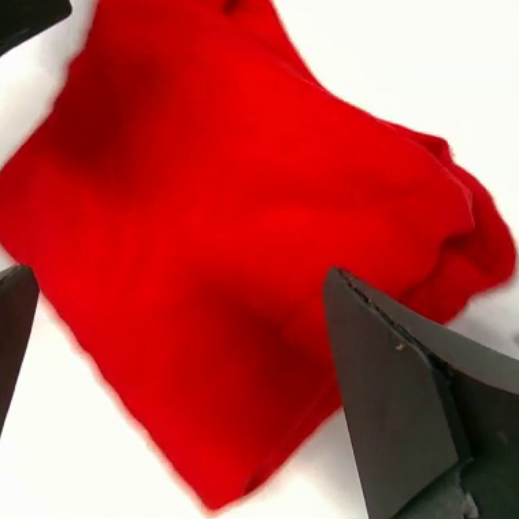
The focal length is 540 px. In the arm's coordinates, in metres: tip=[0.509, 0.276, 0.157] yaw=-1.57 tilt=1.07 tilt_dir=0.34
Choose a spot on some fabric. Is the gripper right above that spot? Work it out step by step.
Fabric: at (193, 184)
Going straight down, the gripper lands at: (312, 275)
Error right in the image ≈ -0.063 m
Error up in the image ≈ 0.046 m
Image right, in the arm's axes = (cos(yaw), sin(yaw)) = (cos(-1.57), sin(-1.57)) = (0.001, -1.000)
Image up, in the arm's axes = (-sin(yaw), cos(yaw)) = (1.000, 0.001)
Move = error right × image right + error up × image up = -0.063 × (0.001, -1.000) + 0.046 × (1.000, 0.001) = (0.046, 0.063) m
New position = tip + move = (0.509, 0.276) + (0.046, 0.063) = (0.555, 0.339) m
Length of the move = √(0.046² + 0.063²) = 0.078 m
Lined up (within 0.02 m)? 0.078 ≥ 0.02, so no
